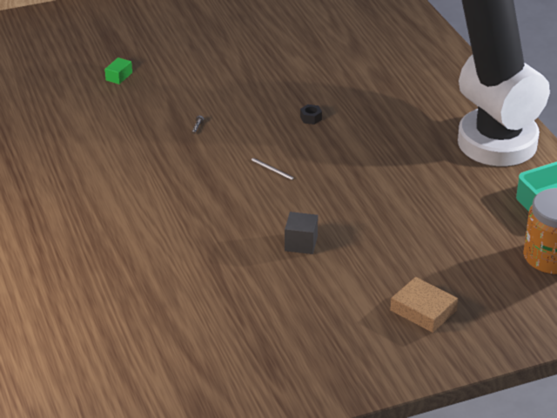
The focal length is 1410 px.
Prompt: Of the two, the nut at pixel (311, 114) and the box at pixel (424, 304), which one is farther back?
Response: the nut

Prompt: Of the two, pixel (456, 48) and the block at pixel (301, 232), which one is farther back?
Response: pixel (456, 48)

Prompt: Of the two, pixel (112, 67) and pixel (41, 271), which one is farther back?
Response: pixel (112, 67)

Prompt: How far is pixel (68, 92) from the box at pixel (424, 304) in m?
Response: 0.8 meters

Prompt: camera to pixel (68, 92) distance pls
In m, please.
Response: 2.4 meters

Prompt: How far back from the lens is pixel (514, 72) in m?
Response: 2.1 meters

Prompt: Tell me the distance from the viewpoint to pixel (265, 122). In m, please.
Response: 2.3 meters

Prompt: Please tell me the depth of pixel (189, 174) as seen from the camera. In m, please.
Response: 2.2 meters

